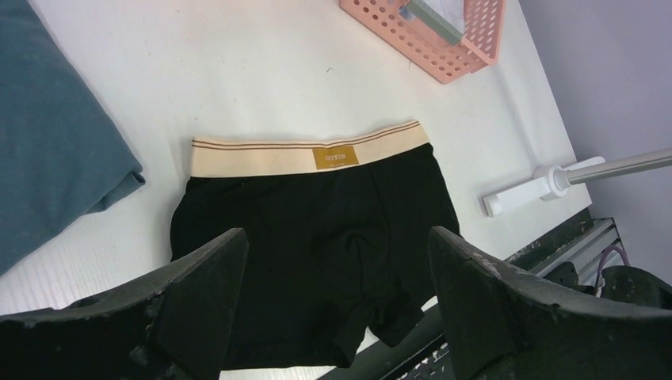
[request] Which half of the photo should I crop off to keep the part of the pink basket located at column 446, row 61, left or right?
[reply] left
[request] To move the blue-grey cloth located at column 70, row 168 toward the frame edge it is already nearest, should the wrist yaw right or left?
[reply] right
